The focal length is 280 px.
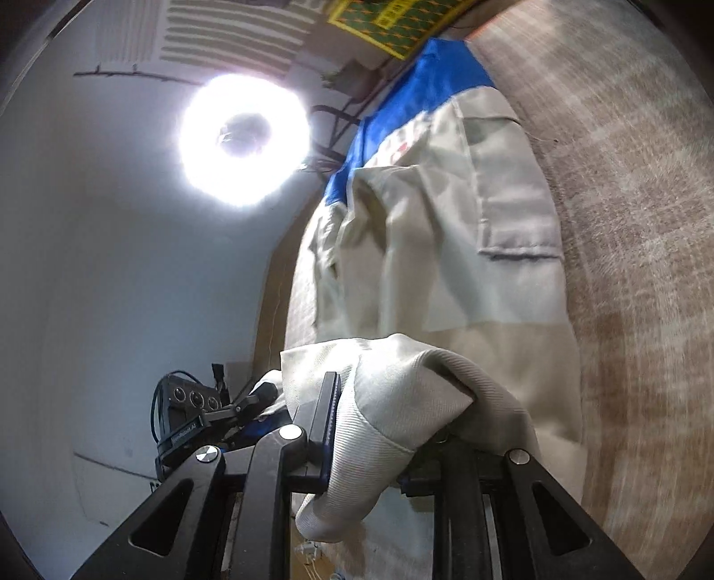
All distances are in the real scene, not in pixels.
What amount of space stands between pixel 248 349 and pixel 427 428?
253.6cm

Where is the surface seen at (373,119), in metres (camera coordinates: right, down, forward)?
(0.027, -0.300, 0.361)

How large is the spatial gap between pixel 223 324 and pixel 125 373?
102.0 cm

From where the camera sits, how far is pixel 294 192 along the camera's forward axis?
6.307 ft

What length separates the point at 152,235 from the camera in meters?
1.83

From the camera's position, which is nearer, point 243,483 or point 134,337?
point 243,483

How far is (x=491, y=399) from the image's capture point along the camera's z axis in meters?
0.08

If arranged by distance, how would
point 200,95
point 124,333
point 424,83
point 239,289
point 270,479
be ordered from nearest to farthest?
1. point 270,479
2. point 424,83
3. point 200,95
4. point 124,333
5. point 239,289

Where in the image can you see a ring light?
(243, 138)

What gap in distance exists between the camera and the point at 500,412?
0.08 meters

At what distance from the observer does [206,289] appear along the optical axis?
2.15 meters

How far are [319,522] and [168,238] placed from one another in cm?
254.2

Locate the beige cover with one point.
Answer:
(647, 223)

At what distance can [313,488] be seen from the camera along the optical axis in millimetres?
74

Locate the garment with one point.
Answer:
(469, 223)

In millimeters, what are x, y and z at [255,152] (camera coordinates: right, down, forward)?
(-236, -367, 542)

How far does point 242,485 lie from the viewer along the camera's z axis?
0.07 meters

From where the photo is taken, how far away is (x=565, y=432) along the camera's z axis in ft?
0.28

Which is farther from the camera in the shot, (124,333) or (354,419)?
(124,333)

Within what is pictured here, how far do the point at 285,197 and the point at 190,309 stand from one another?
1.23 m
